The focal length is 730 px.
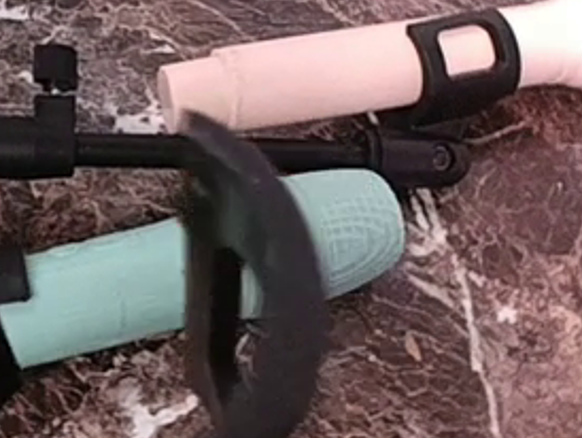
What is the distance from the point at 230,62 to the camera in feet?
0.812

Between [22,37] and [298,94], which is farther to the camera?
[22,37]

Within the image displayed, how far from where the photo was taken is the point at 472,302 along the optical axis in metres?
0.270

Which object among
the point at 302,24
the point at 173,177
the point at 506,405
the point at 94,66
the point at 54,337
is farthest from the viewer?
the point at 302,24

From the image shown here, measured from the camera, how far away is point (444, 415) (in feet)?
0.811

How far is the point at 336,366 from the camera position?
25.0 centimetres

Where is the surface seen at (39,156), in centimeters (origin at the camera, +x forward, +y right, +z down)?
(22.6, -8.2, -2.0)

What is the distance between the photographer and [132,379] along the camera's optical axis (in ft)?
0.772

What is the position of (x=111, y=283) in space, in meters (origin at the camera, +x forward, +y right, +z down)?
(0.203, -0.051, 0.019)

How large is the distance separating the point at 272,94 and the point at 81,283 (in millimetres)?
96

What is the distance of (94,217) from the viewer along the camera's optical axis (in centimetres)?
26.2

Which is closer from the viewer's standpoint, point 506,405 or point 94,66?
point 506,405

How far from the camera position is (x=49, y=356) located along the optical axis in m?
0.200

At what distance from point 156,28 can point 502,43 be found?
14.9cm

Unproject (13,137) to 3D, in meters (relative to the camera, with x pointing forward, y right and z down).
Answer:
(0.223, -0.089, -0.027)

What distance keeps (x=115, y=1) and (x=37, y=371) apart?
176 millimetres

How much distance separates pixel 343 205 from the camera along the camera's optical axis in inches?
9.16

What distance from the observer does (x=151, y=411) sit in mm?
231

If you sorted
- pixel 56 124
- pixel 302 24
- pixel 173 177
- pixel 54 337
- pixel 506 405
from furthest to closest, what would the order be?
pixel 302 24
pixel 173 177
pixel 506 405
pixel 56 124
pixel 54 337

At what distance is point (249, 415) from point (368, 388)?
0.200 meters

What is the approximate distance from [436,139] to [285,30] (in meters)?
0.091

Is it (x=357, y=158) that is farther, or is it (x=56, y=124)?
(x=357, y=158)
